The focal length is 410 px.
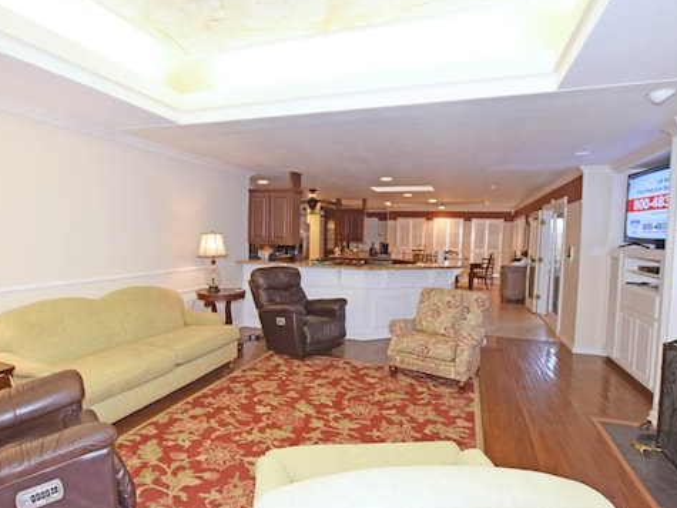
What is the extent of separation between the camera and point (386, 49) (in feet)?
10.0

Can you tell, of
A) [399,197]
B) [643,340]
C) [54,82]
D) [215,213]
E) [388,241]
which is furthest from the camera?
[388,241]

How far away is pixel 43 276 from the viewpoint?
3319mm

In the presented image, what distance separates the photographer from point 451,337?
4254 millimetres

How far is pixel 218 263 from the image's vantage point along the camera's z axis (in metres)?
5.80

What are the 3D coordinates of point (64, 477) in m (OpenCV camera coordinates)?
(-1.12, 0.91, 1.62)

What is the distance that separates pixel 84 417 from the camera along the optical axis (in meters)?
2.10

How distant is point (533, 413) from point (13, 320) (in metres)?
4.14

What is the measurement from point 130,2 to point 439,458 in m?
3.21

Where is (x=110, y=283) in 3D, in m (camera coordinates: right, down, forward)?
(-2.28, 0.29, 3.98)

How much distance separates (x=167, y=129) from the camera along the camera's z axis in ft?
12.2

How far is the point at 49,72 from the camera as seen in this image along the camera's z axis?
239cm

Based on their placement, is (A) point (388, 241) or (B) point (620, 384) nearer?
(B) point (620, 384)

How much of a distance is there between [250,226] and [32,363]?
4073mm

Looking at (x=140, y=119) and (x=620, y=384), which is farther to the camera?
(x=620, y=384)

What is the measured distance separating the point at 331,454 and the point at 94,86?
2704mm

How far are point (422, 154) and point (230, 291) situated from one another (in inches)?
112

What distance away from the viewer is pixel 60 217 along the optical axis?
345 cm

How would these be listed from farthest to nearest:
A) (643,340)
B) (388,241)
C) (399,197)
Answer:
(388,241), (399,197), (643,340)

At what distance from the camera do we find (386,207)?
13263 mm

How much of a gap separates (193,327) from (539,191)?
7.16 meters

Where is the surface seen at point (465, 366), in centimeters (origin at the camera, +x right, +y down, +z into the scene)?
(115, 103, 391)

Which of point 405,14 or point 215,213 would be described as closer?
point 405,14
